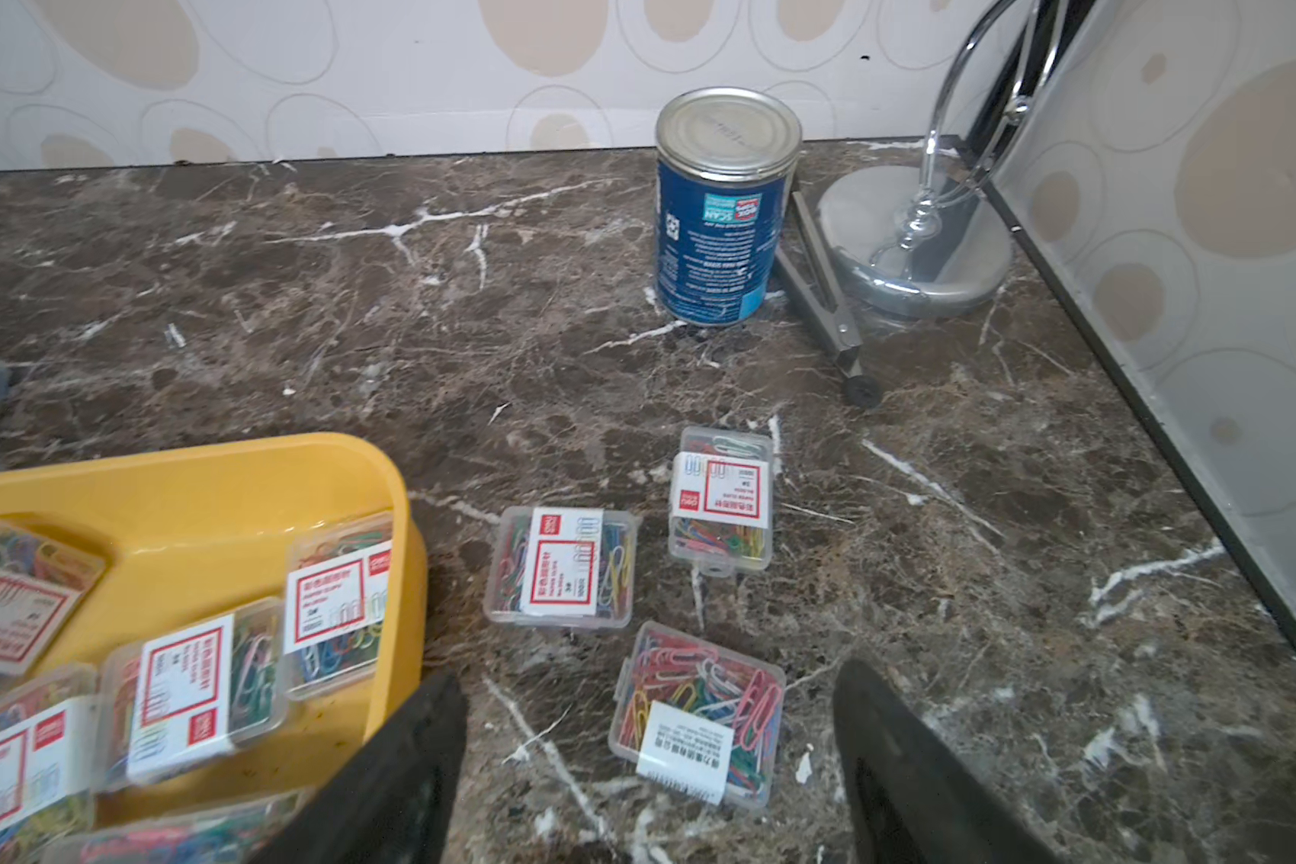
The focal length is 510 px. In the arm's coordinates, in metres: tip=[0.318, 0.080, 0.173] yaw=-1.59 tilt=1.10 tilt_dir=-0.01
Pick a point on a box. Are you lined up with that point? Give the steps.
Box: pixel (702, 707)
Going straight down, the gripper lands at: (652, 757)
Gap right in the image ≈ 0.022 m
Gap up in the image ≈ 0.016 m
Image right, in the arm's axes = (cos(yaw), sin(yaw)) = (cos(-1.59), sin(-1.59)) = (-0.019, -1.000)
Image up, in the arm's axes = (-sin(yaw), cos(yaw)) = (1.000, -0.019)
Move = gap right × image right + gap up × image up = 0.022 × (-0.019, -1.000) + 0.016 × (1.000, -0.019) = (0.016, -0.022) m
New position = tip + move = (0.318, 0.080) + (0.016, -0.022) = (0.334, 0.058) m
Distance to move = √(0.016² + (-0.022)²) = 0.027 m
Lined up (within 0.02 m)? 0.027 ≥ 0.02, so no
